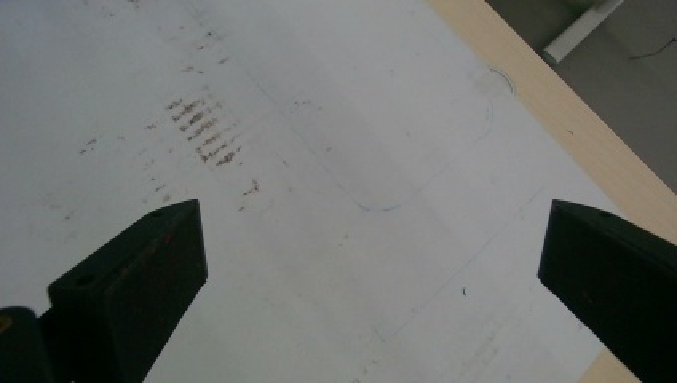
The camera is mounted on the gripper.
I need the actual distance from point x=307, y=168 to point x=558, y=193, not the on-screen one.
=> 23.3 cm
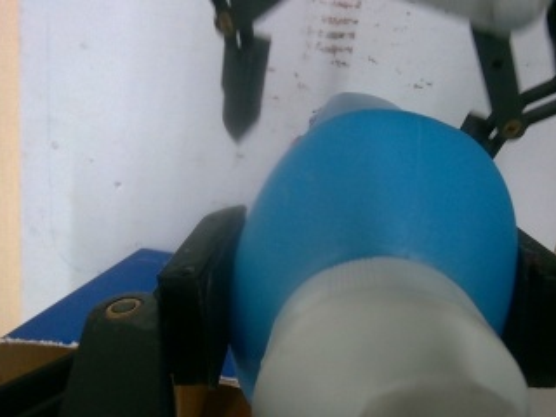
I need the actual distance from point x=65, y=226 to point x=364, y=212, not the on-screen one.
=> 38.4 cm
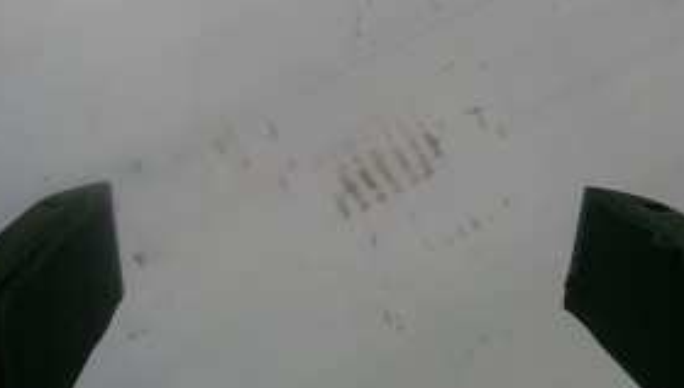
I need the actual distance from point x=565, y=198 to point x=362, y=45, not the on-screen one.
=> 15.8 cm
